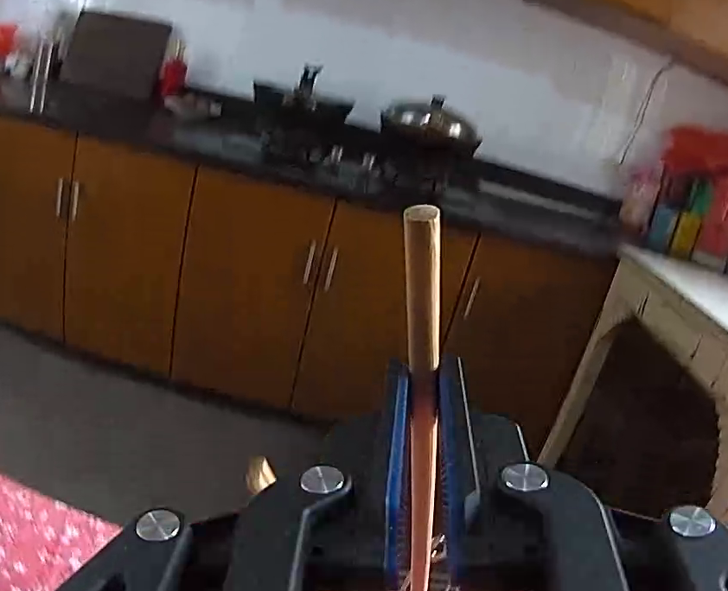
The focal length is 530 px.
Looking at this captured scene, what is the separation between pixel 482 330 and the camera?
1.43 meters

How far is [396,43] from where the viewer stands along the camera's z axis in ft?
5.46

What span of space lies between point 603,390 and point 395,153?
35.23 inches

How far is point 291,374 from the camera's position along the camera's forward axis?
1505 millimetres

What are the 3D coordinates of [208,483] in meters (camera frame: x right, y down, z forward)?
(-0.398, 0.477, 1.255)

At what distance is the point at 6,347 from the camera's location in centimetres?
143.9

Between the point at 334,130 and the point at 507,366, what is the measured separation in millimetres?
843

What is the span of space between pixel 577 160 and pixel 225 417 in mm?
1491

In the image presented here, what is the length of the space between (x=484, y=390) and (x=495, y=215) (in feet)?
1.65

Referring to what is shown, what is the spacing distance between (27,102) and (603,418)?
184.9 centimetres

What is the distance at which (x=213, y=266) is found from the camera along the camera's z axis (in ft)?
4.53

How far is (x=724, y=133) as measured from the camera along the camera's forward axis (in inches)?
66.12

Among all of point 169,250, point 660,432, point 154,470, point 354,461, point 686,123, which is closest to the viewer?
point 354,461

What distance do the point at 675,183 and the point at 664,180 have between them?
0.05 meters

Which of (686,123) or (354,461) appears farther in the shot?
(686,123)

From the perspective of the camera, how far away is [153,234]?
1.35 m

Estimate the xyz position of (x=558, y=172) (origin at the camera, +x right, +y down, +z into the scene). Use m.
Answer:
(0.702, -0.443, 1.812)

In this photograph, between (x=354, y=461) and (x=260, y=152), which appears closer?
(x=354, y=461)

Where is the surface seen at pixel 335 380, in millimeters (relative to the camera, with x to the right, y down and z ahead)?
(-82, 242, 1507)

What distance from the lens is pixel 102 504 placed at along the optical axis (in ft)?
3.50

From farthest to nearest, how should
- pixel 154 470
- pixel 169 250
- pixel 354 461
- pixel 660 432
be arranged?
pixel 169 250
pixel 154 470
pixel 660 432
pixel 354 461

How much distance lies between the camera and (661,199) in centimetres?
170.7

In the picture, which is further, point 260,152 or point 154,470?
point 260,152
